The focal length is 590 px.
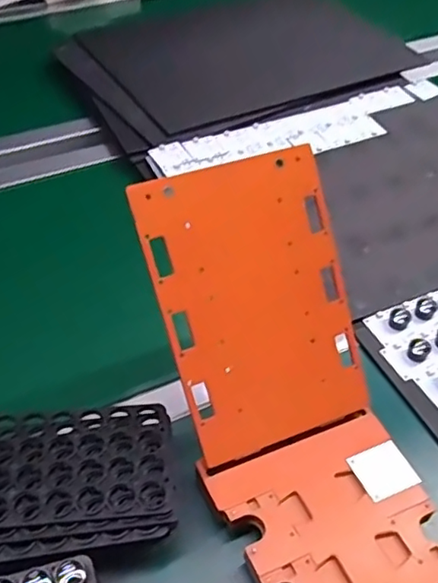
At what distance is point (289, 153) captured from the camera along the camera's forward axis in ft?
1.653

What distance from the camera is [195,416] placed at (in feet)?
1.568

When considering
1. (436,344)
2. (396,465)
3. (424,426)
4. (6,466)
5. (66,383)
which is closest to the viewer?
(6,466)

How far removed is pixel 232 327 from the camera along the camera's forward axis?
48.1 cm

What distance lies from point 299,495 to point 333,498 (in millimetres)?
28

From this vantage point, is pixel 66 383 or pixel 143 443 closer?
pixel 143 443

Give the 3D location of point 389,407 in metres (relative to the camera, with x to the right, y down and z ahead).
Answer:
(0.171, 0.116, 0.587)

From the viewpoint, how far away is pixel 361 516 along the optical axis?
1.528 ft

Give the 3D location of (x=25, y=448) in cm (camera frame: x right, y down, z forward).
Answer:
(-15.6, 12.6, 46.2)

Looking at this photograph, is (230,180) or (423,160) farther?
(423,160)

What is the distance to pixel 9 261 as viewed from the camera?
0.753 meters

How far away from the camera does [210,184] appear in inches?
19.03

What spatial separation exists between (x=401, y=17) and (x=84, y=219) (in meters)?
1.234

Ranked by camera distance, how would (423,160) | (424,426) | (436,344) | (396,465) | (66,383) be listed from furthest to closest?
(423,160)
(66,383)
(436,344)
(424,426)
(396,465)

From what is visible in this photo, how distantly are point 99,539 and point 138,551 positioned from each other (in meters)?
0.069

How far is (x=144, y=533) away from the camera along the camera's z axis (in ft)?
1.413

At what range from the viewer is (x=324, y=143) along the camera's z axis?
2.862 feet

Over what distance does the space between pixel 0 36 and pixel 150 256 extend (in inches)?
35.40

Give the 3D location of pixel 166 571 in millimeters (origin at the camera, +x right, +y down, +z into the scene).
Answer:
(-46, 242, 484)

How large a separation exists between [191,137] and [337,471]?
0.526 metres

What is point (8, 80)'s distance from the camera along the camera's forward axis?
1.185 m

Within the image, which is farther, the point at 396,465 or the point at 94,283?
the point at 94,283

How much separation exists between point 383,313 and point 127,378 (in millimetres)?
344
